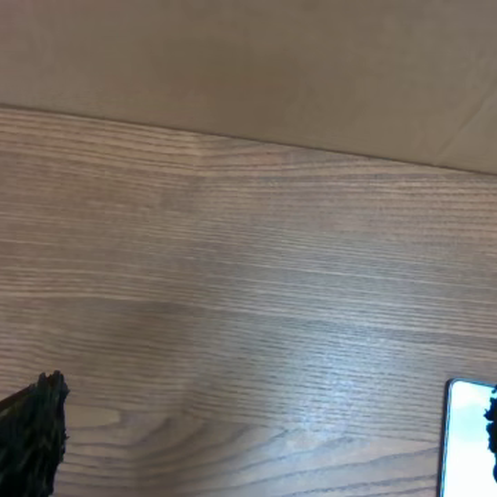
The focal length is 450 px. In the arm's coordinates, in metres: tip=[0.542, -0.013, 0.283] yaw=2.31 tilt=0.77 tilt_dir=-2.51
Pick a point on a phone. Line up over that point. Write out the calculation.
Phone: pixel (467, 463)
Going straight down, the gripper lands at: (240, 397)
Offset right in the image ≈ 0.184 m
Offset up in the image ≈ -0.049 m
Image right, in the arm's axes = (cos(yaw), sin(yaw)) = (cos(2.31), sin(2.31)) = (-0.674, 0.739)
Image up, in the arm's axes = (-sin(yaw), cos(yaw)) = (-0.739, -0.674)
Move = offset right × image right + offset up × image up = 0.184 × (-0.674, 0.739) + (-0.049) × (-0.739, -0.674) = (-0.088, 0.169) m
Goal = tip + move = (0.542, -0.013) + (-0.088, 0.169) = (0.454, 0.156) m
Length of the move = √((-0.088)² + 0.169²) = 0.191 m
Lined up before the move (within 0.02 m)? 0.191 ≥ 0.02, so no
